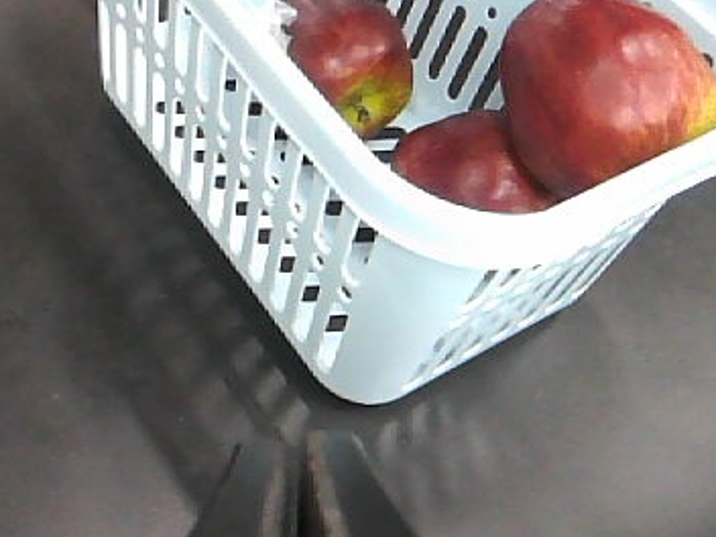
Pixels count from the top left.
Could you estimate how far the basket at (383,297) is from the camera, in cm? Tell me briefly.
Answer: Close to 35.8 cm.
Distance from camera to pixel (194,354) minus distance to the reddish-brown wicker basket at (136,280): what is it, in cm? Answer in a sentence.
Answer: The camera can't see the reddish-brown wicker basket from here.
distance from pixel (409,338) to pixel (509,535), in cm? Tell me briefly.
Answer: Roughly 9.7 cm.
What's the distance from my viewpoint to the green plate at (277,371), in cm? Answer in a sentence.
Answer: No green plate in view, so I can't say.
